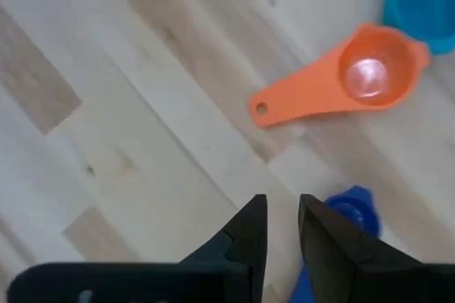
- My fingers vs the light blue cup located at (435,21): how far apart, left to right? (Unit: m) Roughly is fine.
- Estimate: 0.13 m to the right.
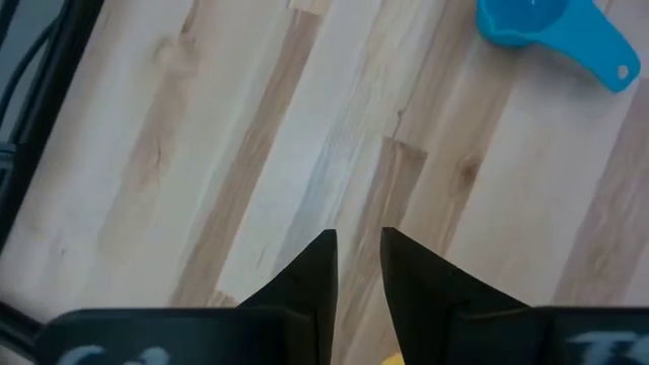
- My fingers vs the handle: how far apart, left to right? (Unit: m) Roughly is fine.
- Estimate: 0.18 m to the right.
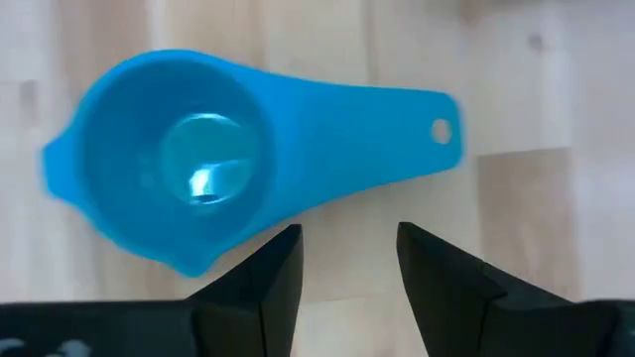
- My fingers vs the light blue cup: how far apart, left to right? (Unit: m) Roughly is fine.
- Estimate: 0.05 m to the left.
